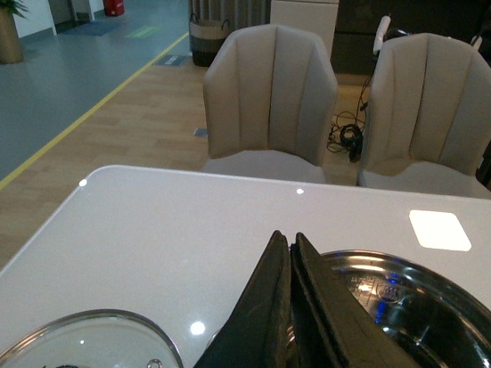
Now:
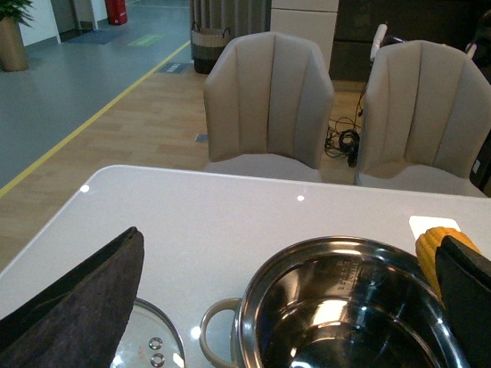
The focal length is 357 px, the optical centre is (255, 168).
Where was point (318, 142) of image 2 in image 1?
[321, 138]
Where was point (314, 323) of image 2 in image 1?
hidden
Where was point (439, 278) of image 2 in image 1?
on the gripper
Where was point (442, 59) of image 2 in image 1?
[449, 53]
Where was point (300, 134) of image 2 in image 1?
[302, 131]
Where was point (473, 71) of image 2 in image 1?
[481, 65]
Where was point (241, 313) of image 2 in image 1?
hidden
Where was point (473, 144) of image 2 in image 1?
[480, 141]
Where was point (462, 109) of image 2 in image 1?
[469, 104]
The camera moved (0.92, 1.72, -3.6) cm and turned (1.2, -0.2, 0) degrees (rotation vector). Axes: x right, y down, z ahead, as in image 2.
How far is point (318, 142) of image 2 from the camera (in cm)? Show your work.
In image 1: (321, 138)
Lens distortion: small
With the camera's turn undone = (321, 138) rotated by (-1.2, 0.2, 0) degrees = (322, 146)
Shift in x = 322 - 318 = 4 px, too small to triangulate
Depth by eye: about 133.4 cm
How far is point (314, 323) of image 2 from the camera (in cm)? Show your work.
In image 1: hidden, so can't triangulate
Depth by eye: about 40.6 cm
